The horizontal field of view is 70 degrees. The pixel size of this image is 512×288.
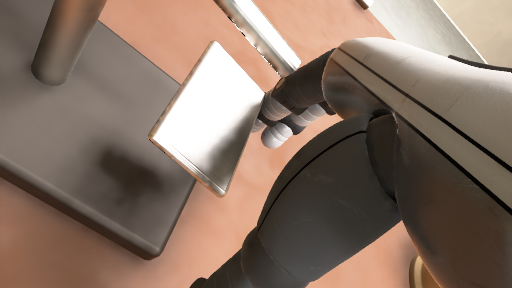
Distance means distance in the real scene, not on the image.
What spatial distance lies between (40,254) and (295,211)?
121mm

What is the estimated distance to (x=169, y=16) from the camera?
0.264 m

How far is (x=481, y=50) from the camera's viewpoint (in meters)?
4.891

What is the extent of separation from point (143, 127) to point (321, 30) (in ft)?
0.933

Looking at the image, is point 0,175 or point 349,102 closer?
point 349,102

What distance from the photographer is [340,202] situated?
0.084 m

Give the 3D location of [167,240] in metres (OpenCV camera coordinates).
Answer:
(-0.042, 0.046, 0.175)

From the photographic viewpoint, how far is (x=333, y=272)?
0.257 m

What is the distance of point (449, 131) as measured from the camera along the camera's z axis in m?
0.066

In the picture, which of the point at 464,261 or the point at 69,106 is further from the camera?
the point at 69,106

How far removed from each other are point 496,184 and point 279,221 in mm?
51

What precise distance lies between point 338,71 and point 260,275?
0.066 meters

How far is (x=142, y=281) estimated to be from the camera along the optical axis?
0.173 meters

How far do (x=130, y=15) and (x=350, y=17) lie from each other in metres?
0.332

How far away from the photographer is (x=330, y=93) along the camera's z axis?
0.383 feet

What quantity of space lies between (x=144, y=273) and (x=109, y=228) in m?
0.031

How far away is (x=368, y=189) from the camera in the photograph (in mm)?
82

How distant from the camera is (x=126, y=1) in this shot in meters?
0.244

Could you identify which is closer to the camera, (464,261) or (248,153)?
(464,261)

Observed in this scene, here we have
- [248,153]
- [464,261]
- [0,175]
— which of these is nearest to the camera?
[464,261]

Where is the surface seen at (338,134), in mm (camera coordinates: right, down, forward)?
(20, -2, 88)

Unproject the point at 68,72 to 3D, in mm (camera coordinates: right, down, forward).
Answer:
(-86, -33, 168)

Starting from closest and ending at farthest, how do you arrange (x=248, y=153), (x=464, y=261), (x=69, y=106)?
(x=464, y=261)
(x=69, y=106)
(x=248, y=153)
